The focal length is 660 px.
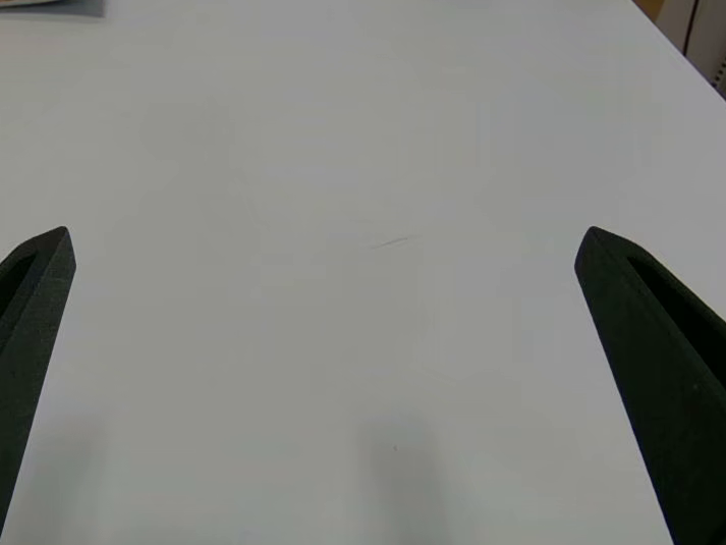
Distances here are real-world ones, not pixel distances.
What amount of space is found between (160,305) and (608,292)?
0.562ft

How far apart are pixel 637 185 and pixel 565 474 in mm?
175

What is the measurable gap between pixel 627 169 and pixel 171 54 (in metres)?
0.27

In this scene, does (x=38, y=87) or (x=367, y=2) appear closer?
(x=38, y=87)

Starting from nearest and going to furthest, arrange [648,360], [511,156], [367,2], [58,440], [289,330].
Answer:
[648,360] < [58,440] < [289,330] < [511,156] < [367,2]

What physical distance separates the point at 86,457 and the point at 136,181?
5.81 inches

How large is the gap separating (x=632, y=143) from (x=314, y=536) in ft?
0.90

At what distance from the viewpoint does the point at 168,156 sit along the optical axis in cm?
31.7

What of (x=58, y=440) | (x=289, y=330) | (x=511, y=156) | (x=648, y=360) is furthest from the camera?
(x=511, y=156)

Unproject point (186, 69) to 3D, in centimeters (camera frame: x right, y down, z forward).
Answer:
(-10.6, -12.2, 38.4)

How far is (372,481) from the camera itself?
0.20 meters

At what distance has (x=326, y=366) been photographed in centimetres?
23.4

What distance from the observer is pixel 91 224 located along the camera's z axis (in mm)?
274

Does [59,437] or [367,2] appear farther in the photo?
[367,2]

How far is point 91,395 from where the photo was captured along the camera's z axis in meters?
0.21

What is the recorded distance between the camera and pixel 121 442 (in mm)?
201

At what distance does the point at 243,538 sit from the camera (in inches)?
7.30

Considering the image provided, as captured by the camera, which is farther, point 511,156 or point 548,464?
point 511,156

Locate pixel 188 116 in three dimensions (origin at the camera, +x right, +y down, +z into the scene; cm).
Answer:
(-9.5, -8.4, 34.5)

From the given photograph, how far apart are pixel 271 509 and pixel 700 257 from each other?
0.21 meters

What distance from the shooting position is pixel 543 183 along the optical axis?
332 mm

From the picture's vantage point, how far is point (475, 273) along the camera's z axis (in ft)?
0.91

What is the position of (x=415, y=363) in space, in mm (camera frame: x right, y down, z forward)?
(18, 32, 240)
